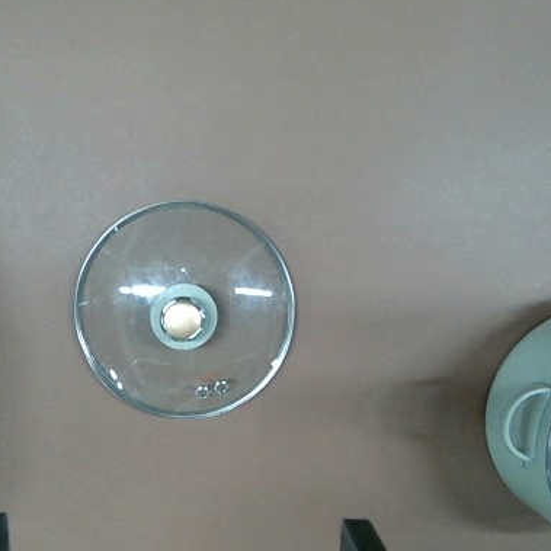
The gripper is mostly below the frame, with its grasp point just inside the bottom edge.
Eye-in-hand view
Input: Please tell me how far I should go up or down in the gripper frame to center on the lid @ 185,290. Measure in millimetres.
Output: up by 73 millimeters
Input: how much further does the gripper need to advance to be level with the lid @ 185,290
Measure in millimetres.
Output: 430 millimeters
